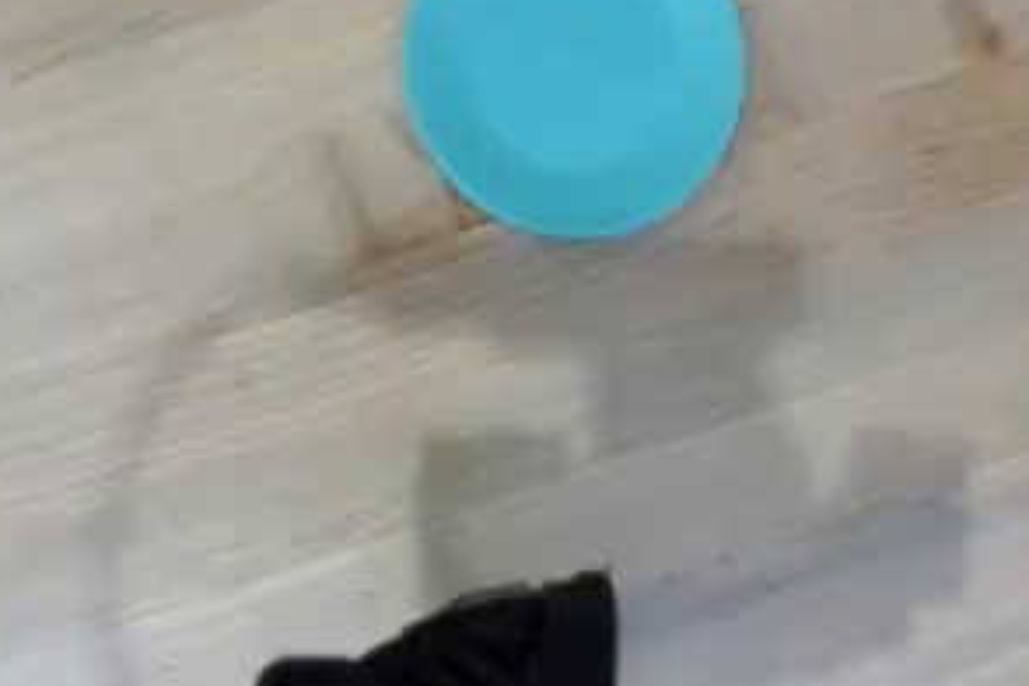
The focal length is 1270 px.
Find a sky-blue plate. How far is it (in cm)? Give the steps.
Pixel: (575, 29)
Opposite edges: (404, 63), (743, 63)
Apparent size = 743 - 404 = 339 px
True size: about 11.5 cm
Distance = focal length * true size / apparent size = 1270 * 11.5 / 339 = 43.1 cm
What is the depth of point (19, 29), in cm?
42.0
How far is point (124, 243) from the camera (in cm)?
43.0
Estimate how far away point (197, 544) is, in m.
0.444
